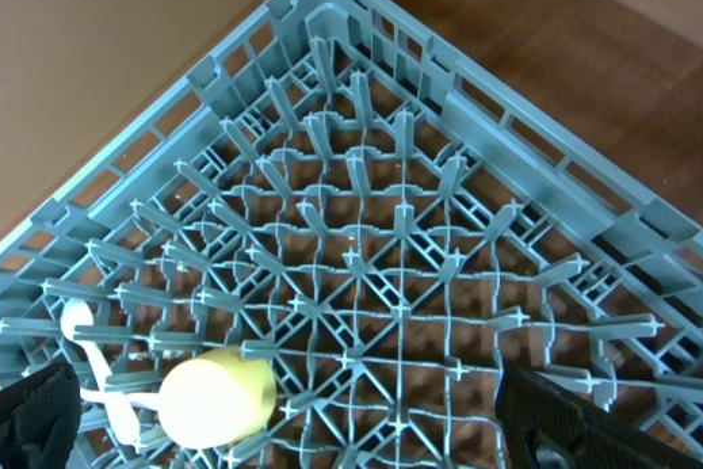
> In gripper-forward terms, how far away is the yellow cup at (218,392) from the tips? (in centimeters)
14.8 cm.
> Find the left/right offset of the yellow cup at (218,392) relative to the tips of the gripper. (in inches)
Left 1.9 in.
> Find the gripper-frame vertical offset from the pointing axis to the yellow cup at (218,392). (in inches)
Down 6.0 in.
